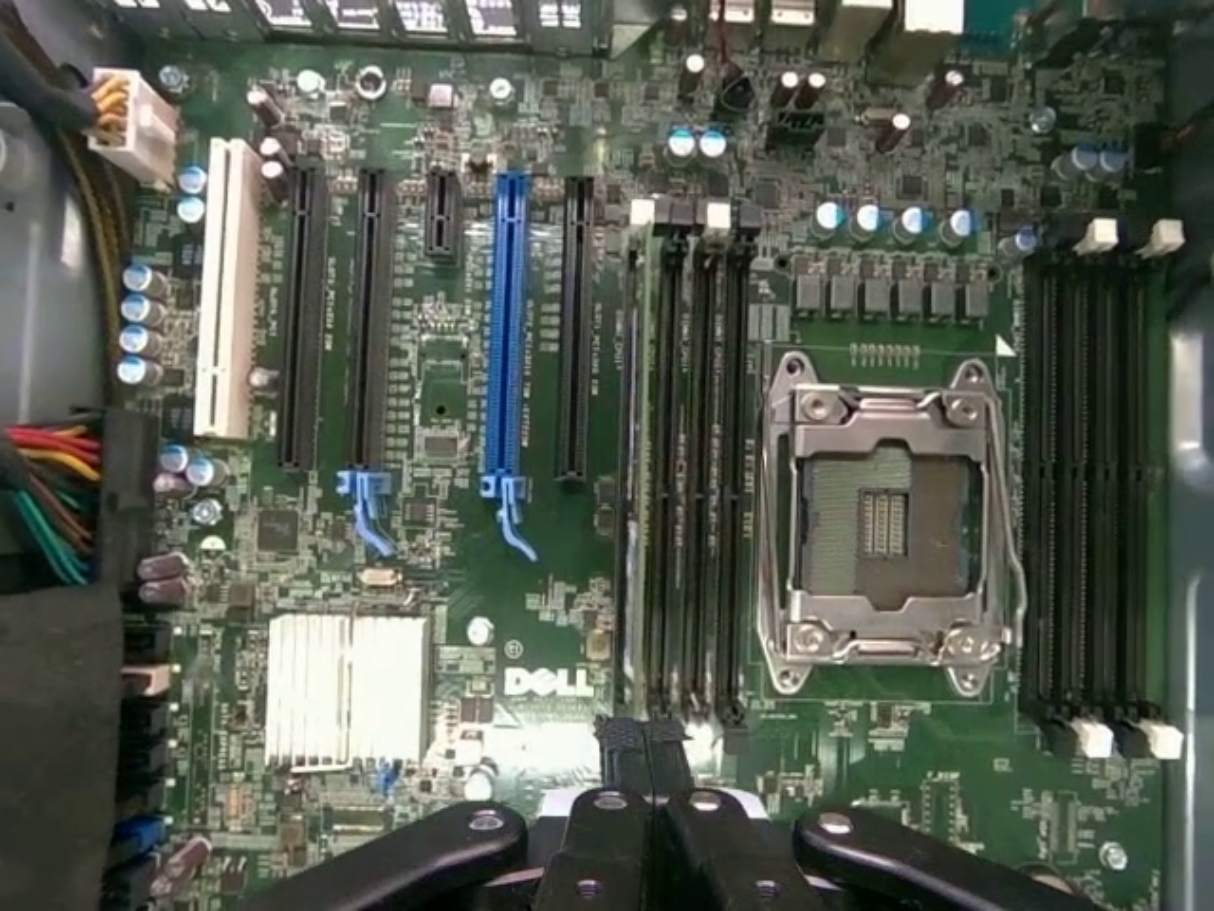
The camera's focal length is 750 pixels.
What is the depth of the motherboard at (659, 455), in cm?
22.9
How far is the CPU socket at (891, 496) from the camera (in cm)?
22.7
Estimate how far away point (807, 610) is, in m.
0.224
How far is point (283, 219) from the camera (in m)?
0.228
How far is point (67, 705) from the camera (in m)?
0.177
